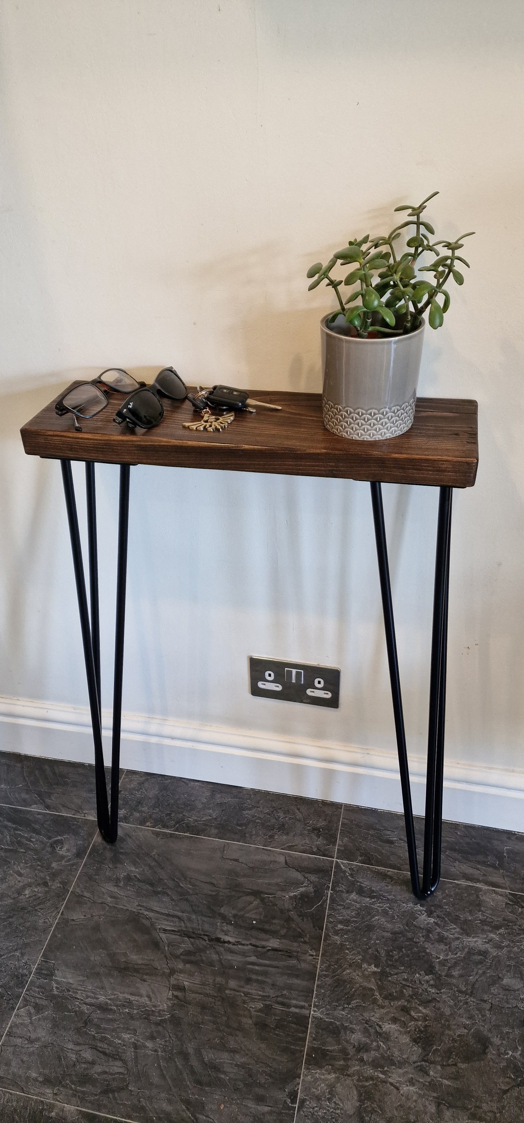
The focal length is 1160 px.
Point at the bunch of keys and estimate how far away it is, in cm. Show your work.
Location: (228, 400)
Opposite edges: (188, 396), (281, 405)
Size in pixels = √((281 − 188)² + (405 − 396)²) = 93 px
True size ≈ 14.1 cm
Distance = focal length × true size / size in pixels = 1160 × 14.1 / 93 = 175.9 cm
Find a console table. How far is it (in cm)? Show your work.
Location: (300, 457)
Opposite edges: (53, 403), (443, 641)
Size in pixels = √((443 − 53)² + (641 − 403)²) = 457 px
True size ≈ 67.1 cm
Distance = focal length × true size / size in pixels = 1160 × 67.1 / 457 = 170.3 cm
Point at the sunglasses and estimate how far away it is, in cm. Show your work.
Location: (151, 400)
Opposite edges: (117, 423), (180, 378)
Size in pixels = √((180 − 117)² + (423 − 378)²) = 77 px
True size ≈ 11.5 cm
Distance = focal length × true size / size in pixels = 1160 × 11.5 / 77 = 173.2 cm
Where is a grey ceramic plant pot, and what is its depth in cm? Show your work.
Location: (369, 382)
Opposite edges: (367, 339), (371, 439)
Size in pixels = √((371 − 367)² + (439 − 339)²) = 100 px
True size ≈ 13.9 cm
Distance = focal length × true size / size in pixels = 1160 × 13.9 / 100 = 161.2 cm
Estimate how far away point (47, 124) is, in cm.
172.6
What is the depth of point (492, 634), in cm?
201.0
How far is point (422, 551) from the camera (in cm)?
194.3
